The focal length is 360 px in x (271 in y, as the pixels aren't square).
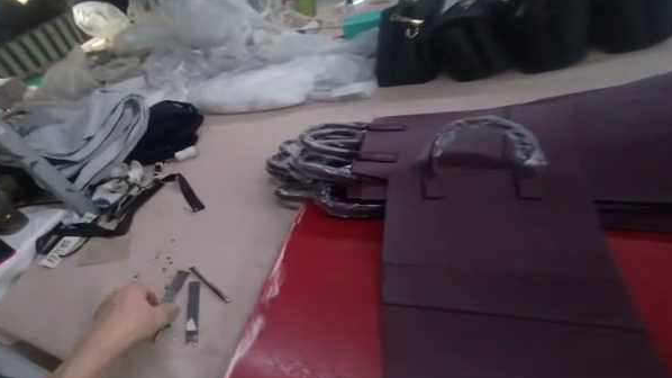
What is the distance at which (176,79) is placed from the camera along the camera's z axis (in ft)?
3.374

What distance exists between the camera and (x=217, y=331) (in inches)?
15.92

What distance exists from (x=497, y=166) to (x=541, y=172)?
38 millimetres

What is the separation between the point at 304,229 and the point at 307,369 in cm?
23.7

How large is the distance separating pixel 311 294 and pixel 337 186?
20.5 cm

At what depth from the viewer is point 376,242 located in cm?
49.9

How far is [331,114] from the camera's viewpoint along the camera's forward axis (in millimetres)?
835

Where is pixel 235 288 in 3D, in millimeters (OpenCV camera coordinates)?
(-121, 176, 457)

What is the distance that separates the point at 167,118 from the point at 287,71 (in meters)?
0.308

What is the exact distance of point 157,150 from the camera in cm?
73.6

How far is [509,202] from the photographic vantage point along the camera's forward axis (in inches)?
19.69

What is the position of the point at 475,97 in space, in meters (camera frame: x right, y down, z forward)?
(0.209, -0.199, 0.796)

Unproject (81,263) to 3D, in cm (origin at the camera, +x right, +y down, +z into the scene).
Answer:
(-41.2, 16.4, 49.4)

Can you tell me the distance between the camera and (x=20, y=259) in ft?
1.586

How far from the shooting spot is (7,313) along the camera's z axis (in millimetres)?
402

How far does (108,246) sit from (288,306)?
13.72 inches

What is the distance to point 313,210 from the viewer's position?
557 mm
